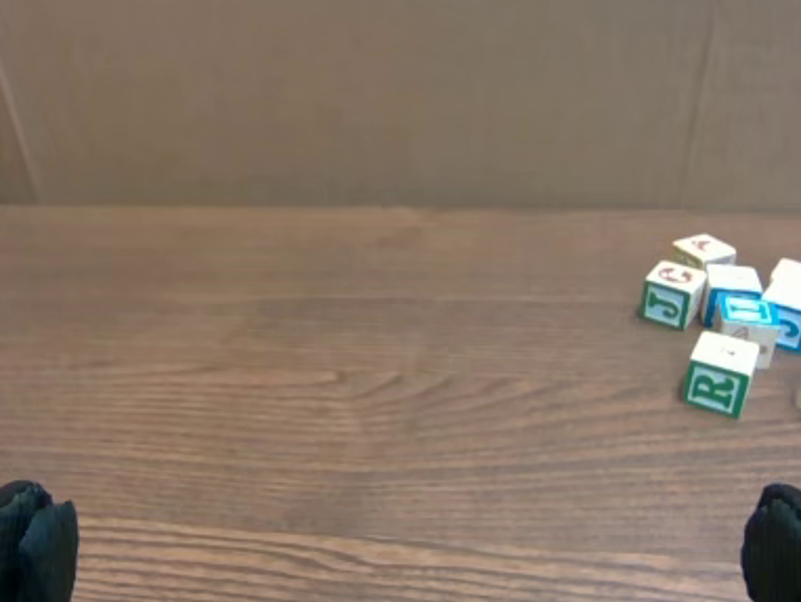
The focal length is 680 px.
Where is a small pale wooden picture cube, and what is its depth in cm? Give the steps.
Location: (724, 359)
Edges: (709, 410), (730, 338)
Apparent span = √((730 - 709)² + (410 - 338)²) = 75 px
Real span ≈ 4.0 cm
Distance from the camera = focal length × real span / apparent span = 680 × 4.0 / 75 = 36.3 cm
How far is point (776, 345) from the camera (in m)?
0.407
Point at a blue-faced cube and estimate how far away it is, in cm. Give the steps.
Location: (747, 317)
Edges: (720, 321), (776, 339)
Apparent span = √((776 - 720)² + (339 - 321)²) = 59 px
Real span ≈ 3.2 cm
Distance from the camera = focal length × real span / apparent span = 680 × 3.2 / 59 = 36.9 cm
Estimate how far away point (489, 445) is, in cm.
34.9
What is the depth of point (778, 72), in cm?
52.7
